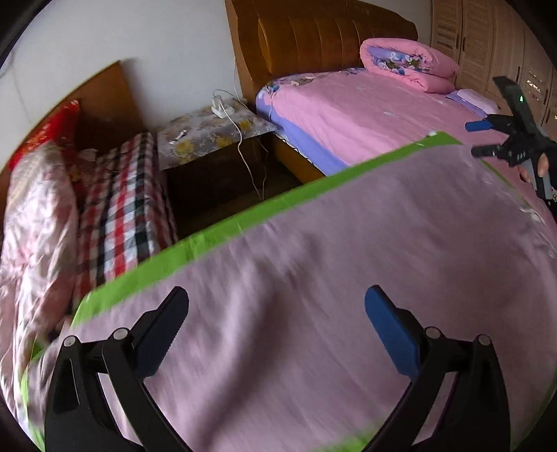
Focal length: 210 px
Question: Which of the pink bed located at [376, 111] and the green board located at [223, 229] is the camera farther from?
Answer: pink bed

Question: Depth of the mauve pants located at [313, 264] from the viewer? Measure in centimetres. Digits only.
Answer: 20.1

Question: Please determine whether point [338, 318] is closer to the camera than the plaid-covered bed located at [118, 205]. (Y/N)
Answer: Y.

